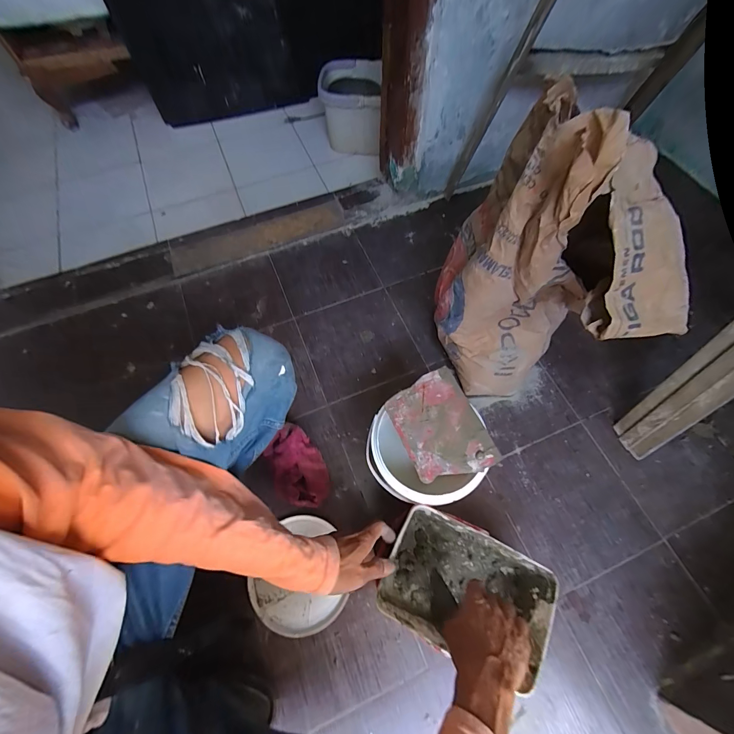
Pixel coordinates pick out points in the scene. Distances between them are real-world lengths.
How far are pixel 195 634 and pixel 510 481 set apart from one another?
0.577 meters

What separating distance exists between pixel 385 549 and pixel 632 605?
18.45 inches

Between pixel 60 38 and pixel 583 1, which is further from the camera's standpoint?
pixel 60 38

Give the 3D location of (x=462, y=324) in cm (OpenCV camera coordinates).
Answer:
(17.5, -7.7, 61.5)

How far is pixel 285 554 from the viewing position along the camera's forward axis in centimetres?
38.3

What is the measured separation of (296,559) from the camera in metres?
0.387

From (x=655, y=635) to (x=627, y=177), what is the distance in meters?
0.739

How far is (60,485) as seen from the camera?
0.902ft

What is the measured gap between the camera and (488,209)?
50.9 cm

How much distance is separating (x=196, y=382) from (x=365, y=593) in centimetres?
48.1

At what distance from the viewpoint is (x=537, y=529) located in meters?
0.647

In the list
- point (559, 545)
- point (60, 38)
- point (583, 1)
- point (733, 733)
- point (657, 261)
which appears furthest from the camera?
point (60, 38)

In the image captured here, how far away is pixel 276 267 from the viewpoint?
91.8 cm

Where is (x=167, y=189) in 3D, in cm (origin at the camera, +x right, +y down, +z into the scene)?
(-77.7, -69.1, 130.8)

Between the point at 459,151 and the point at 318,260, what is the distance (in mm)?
487

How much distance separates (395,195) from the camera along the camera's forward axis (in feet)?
3.269

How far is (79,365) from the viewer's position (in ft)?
2.717

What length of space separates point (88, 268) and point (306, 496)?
877mm

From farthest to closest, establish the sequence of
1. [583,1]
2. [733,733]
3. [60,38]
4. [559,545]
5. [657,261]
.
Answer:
[60,38] > [583,1] > [559,545] > [733,733] > [657,261]

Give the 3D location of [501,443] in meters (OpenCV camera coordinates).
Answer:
(0.287, 0.162, 0.717)

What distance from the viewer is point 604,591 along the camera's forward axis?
60.6cm

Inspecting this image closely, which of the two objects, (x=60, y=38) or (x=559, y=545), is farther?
(x=60, y=38)

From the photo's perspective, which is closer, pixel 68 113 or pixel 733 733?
pixel 733 733
